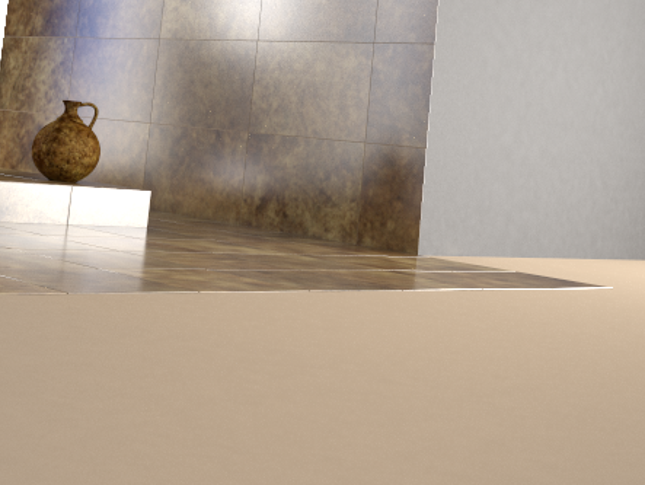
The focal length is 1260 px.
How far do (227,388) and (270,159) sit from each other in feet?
10.5

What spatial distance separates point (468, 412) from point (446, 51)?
282 centimetres

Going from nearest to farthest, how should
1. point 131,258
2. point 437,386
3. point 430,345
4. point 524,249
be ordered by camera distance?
1. point 437,386
2. point 430,345
3. point 131,258
4. point 524,249

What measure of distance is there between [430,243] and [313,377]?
262cm

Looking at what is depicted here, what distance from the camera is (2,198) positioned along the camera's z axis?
12.5ft

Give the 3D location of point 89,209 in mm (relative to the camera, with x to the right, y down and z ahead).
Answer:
(-746, -107, 4060)

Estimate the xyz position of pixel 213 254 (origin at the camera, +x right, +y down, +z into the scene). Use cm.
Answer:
(-30, 3, 352)

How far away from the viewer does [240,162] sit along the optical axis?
491cm

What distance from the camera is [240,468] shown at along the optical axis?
1.27 metres

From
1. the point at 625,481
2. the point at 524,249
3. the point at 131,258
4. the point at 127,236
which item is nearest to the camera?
the point at 625,481

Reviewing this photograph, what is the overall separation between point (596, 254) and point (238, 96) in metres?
1.57

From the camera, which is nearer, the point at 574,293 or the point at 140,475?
the point at 140,475

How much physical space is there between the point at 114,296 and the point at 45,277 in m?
0.23

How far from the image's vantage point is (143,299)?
2.42 m

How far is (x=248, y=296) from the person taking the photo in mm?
2655

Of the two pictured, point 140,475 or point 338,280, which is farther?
point 338,280

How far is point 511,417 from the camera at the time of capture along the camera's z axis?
169 centimetres

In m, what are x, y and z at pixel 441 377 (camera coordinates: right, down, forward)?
(0.17, 0.19, 1.92)

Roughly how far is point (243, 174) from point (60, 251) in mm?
1819

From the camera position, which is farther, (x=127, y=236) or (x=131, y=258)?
(x=127, y=236)

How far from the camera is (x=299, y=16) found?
4.72 meters

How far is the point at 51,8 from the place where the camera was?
5767mm

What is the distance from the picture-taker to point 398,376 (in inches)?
74.5
